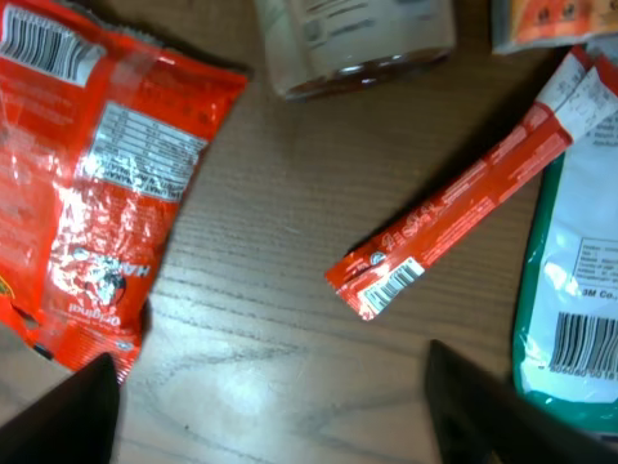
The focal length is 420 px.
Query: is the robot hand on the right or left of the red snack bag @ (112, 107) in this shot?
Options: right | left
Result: right
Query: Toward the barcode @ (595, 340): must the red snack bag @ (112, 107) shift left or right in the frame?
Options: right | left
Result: right
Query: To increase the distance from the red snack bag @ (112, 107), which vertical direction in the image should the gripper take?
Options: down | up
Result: down
